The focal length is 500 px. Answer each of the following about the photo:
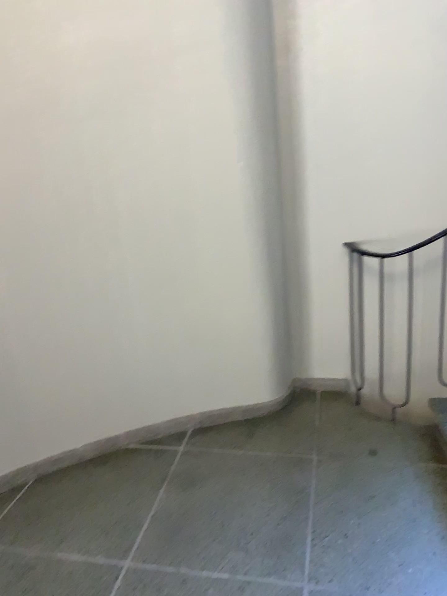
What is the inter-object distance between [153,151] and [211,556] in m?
1.74

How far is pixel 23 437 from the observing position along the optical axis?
2422mm

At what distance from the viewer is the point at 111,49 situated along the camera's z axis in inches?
84.6

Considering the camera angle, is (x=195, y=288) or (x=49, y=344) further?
(x=195, y=288)

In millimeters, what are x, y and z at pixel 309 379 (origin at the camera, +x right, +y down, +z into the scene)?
(530, 535, 3016)

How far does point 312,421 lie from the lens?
2727 mm

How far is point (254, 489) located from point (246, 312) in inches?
34.6

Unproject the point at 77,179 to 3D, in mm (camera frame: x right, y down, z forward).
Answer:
(-657, -506, 2240)

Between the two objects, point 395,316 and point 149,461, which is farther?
point 395,316

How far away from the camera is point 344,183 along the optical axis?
2639 mm

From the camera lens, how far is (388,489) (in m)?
2.16

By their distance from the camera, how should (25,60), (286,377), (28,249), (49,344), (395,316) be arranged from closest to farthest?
(25,60)
(28,249)
(49,344)
(395,316)
(286,377)

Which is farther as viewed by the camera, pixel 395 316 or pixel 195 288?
pixel 395 316

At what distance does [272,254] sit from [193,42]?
43.4 inches

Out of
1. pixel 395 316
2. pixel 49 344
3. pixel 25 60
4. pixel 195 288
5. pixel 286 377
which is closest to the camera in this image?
pixel 25 60

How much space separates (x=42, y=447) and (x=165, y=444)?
62 cm

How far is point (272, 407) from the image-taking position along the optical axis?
2.86 meters

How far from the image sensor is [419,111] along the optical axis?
97.1 inches

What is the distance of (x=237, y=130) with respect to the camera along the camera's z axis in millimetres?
2381

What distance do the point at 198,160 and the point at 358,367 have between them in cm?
153

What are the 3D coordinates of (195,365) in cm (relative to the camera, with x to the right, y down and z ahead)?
(-15, 40, 268)

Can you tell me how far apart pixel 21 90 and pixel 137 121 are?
0.49m

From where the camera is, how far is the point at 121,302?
2.47m
